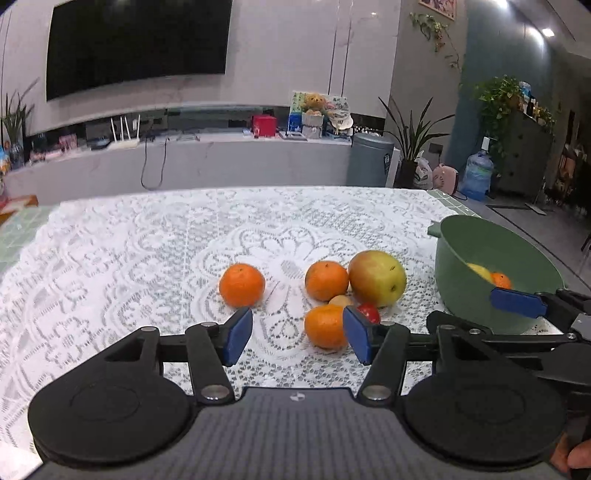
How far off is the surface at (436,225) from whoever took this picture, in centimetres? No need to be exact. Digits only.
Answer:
30
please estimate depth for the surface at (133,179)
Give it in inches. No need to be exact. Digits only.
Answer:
54
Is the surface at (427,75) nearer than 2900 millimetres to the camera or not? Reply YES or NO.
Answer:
YES
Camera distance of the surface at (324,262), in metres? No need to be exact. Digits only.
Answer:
0.30
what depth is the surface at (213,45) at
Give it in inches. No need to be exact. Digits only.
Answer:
49
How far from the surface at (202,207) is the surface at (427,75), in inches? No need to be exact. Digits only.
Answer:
87
